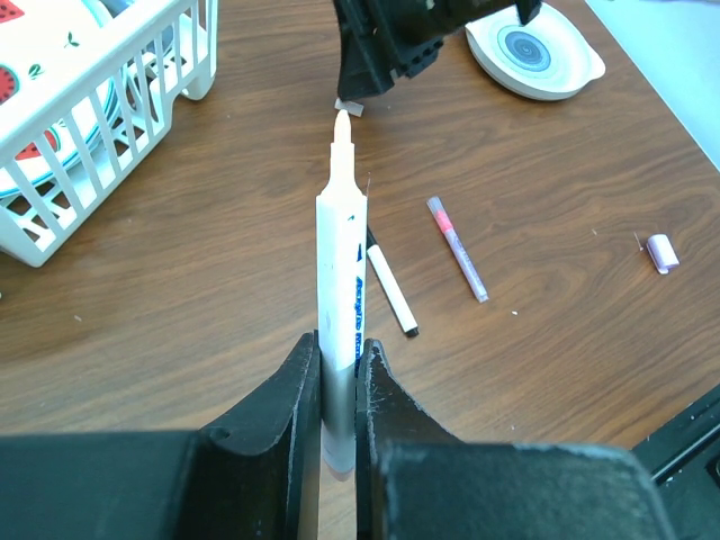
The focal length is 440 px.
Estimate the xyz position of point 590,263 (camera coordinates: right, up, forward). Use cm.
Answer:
(25.0, 1.1, 49.0)

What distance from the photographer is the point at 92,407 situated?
316 millimetres

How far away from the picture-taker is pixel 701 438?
43.8cm

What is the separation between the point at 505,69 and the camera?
1.807ft

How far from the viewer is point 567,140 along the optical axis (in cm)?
56.2

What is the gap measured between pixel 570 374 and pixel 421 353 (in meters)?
0.157

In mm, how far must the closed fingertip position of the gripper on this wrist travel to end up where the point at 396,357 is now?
249

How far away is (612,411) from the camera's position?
424 mm

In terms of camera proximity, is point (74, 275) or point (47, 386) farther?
point (74, 275)

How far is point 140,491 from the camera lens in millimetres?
32

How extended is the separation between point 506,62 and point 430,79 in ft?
0.383

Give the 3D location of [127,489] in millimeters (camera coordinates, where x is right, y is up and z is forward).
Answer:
(-17, -16, 31)

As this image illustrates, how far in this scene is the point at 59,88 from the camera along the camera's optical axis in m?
0.235

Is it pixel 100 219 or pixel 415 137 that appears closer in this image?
pixel 100 219

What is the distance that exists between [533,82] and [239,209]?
41.0 centimetres

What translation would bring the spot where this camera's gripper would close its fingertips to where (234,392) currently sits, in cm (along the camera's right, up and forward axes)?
(-9.6, -6.9, 19.6)

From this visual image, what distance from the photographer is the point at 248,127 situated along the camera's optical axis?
1.459 ft

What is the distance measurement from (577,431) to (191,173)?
434mm

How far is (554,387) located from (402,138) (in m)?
0.304

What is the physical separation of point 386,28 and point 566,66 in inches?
14.24

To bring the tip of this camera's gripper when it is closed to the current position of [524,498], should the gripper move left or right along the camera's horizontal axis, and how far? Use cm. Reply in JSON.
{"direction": "right", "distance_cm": 1.9}

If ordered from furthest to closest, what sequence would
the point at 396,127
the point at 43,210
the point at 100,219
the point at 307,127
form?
the point at 396,127, the point at 307,127, the point at 100,219, the point at 43,210

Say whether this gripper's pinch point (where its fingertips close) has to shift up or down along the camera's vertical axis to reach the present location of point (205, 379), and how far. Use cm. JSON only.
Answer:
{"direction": "down", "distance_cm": 5.9}

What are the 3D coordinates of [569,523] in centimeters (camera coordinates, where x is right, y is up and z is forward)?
(1.4, -1.7, 3.0)

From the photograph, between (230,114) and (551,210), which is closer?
(230,114)

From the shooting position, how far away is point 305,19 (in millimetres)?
528

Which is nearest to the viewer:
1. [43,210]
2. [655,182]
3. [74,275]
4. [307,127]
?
[43,210]
